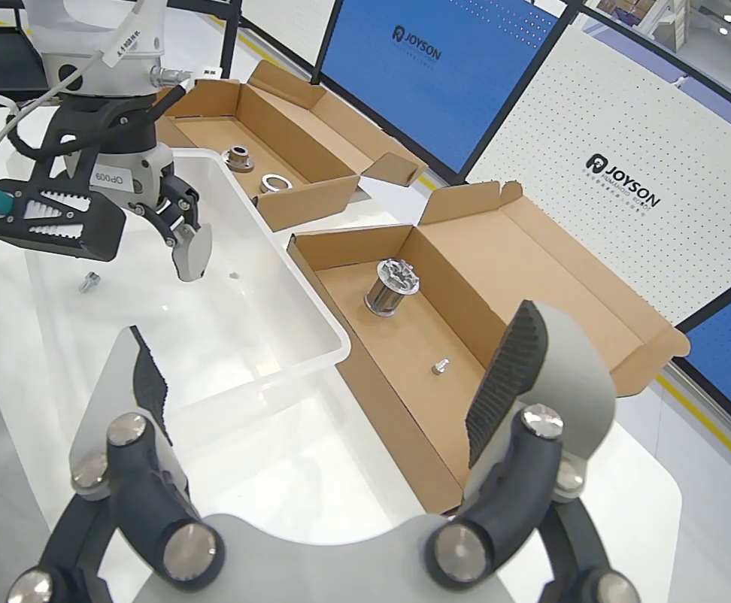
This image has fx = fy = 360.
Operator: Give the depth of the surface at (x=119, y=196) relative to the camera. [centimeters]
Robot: 27.6 centimeters.
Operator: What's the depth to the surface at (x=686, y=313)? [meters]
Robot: 1.719 meters.
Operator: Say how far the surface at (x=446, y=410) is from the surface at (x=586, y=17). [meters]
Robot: 2.151 meters.
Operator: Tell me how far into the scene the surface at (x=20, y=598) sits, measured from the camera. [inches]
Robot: 2.2 inches.
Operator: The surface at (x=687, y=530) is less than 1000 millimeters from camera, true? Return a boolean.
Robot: False
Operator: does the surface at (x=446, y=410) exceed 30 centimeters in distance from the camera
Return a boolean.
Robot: True
